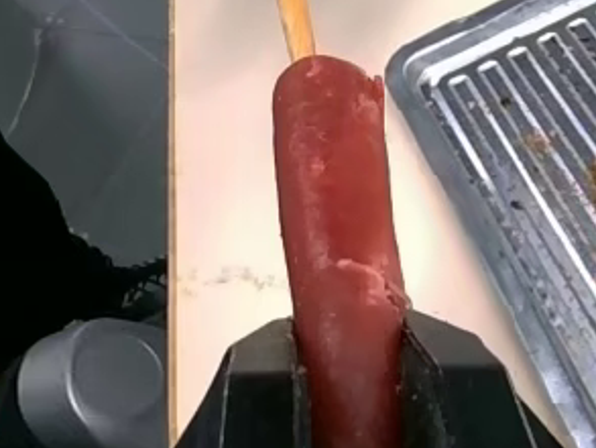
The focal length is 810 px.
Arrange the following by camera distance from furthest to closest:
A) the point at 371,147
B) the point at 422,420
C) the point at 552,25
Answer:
the point at 552,25
the point at 371,147
the point at 422,420

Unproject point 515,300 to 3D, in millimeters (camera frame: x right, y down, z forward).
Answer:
(70, 24, 255)

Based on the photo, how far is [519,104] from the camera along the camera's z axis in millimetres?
295

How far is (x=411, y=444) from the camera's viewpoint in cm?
7.8

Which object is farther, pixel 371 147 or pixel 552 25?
pixel 552 25

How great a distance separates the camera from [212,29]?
391 millimetres

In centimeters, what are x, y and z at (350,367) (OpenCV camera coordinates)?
(0.6, 1.5, 8.4)

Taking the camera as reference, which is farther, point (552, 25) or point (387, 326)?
point (552, 25)

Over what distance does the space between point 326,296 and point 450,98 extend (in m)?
0.229

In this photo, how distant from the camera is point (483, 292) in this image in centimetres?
26.8

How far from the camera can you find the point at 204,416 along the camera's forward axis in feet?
0.243

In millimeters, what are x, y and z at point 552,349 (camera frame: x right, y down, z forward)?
(78, 39, 244)

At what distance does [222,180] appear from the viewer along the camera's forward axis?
333 mm

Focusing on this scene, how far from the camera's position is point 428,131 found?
11.59 inches

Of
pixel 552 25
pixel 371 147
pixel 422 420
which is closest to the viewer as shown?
pixel 422 420

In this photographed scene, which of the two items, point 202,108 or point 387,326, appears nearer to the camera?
point 387,326

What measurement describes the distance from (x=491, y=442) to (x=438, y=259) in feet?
0.719

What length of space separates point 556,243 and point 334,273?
0.189 metres

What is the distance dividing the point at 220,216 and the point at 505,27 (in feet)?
0.433

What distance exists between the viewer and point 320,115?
0.104m

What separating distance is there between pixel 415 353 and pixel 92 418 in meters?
0.374

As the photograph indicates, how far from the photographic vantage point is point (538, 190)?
274 millimetres
